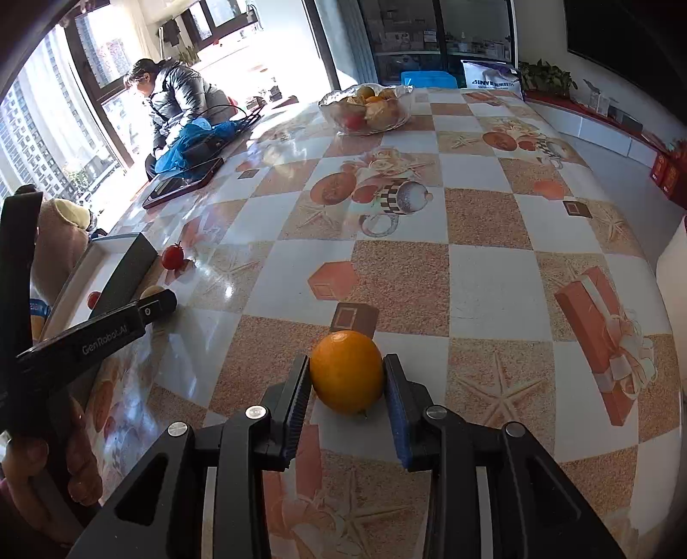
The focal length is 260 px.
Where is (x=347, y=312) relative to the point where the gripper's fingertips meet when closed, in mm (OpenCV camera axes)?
(0, -26, 21)

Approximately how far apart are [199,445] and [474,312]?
14.1cm

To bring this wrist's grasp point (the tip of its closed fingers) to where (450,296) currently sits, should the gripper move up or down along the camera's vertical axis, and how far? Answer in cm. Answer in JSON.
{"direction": "up", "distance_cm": 3.5}

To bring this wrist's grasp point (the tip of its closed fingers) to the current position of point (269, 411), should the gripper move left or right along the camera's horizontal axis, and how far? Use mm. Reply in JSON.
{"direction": "left", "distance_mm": 27}

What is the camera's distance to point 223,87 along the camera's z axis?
109.8cm

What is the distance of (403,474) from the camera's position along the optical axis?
9.7 cm

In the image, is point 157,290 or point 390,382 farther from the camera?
point 157,290

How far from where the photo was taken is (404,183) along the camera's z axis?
208 mm

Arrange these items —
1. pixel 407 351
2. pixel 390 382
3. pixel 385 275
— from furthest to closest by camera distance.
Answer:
pixel 385 275 > pixel 407 351 > pixel 390 382

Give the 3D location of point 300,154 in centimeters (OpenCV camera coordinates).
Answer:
(-5.6, -16.7, 28.5)

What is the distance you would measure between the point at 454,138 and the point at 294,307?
25.4 centimetres

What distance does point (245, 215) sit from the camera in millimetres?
232

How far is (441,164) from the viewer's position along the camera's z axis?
21.7cm

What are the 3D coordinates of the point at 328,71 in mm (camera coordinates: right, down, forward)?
(-96, -1172, 1035)

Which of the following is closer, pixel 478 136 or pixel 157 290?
pixel 157 290

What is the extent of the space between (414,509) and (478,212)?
191 mm

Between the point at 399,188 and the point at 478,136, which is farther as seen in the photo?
the point at 478,136

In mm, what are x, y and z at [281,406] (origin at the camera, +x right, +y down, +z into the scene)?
(-22, 39, 84)

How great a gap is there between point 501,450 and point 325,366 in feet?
0.247

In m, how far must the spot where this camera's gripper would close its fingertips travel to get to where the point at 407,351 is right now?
0.031

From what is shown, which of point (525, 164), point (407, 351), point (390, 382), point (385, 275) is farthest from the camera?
point (525, 164)

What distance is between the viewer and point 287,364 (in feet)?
0.459

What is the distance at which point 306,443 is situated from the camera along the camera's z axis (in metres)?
0.114

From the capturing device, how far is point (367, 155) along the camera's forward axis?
250 mm

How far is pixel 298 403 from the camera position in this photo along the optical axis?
9.1cm

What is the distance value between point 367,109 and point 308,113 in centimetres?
20.1

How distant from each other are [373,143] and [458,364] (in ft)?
0.828
